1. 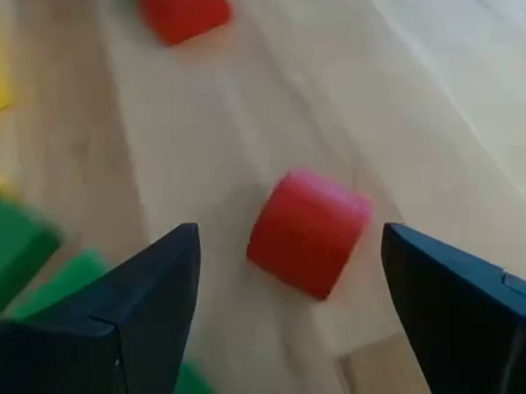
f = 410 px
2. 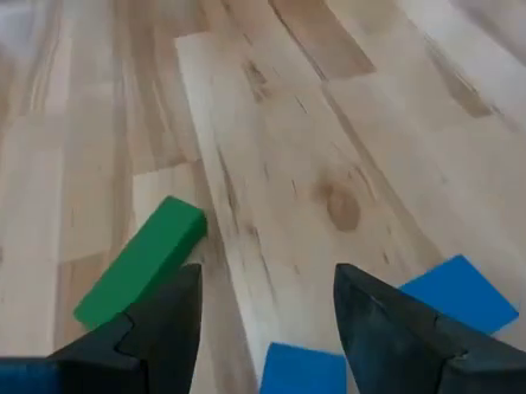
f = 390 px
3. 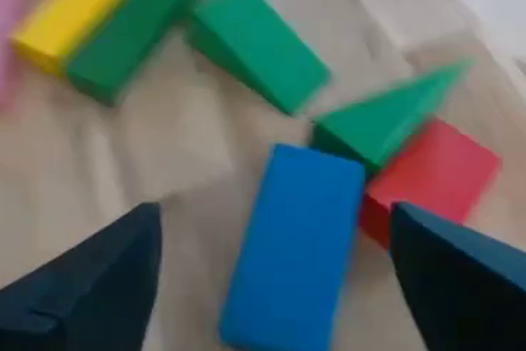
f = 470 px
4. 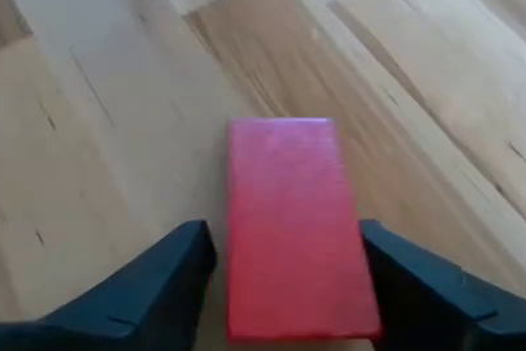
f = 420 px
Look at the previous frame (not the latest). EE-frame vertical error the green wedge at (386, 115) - Up 1cm
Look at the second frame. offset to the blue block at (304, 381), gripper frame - Right 1cm, then down 5cm, then forward 1cm
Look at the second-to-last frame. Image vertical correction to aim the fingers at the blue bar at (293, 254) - Down
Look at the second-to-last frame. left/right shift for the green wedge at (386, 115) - Right 4cm
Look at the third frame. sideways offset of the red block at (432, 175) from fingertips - Right 5cm
